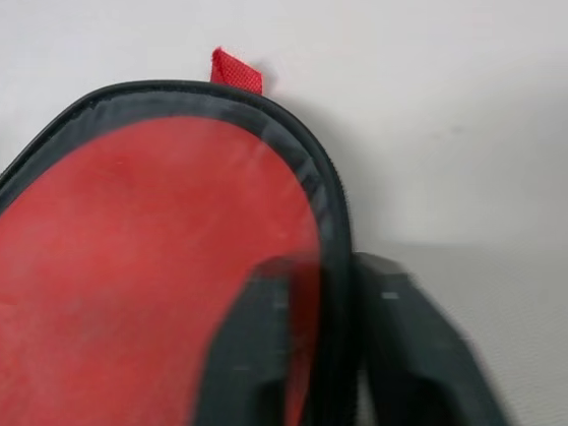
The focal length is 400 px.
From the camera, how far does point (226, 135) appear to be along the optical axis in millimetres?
131

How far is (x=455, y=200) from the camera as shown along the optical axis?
11.4cm

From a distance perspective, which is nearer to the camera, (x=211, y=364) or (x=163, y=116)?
(x=211, y=364)

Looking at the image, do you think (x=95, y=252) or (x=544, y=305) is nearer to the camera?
(x=544, y=305)

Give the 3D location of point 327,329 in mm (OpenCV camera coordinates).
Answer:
(10, 26, 90)

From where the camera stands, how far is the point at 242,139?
128mm

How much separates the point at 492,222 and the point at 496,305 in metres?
0.023

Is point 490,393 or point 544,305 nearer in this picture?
point 490,393

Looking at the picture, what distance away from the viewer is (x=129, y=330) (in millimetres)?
117

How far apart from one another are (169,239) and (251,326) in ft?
0.215

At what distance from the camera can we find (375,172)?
128 mm

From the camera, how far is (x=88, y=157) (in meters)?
0.153

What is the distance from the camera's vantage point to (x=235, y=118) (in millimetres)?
131

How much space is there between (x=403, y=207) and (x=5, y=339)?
0.141 meters

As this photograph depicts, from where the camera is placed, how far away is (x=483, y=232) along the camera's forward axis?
109 mm

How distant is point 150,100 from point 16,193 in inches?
2.79

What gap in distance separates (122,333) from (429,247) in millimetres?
92

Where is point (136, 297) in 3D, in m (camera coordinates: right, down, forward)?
(-0.045, 0.026, 0.120)

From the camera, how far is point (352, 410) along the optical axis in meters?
0.082

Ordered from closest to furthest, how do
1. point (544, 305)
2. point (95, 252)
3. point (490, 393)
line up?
point (490, 393), point (544, 305), point (95, 252)

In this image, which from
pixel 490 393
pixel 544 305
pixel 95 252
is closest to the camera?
pixel 490 393

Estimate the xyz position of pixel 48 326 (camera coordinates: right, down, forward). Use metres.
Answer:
(-0.079, 0.038, 0.130)

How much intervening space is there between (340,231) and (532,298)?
0.050 m
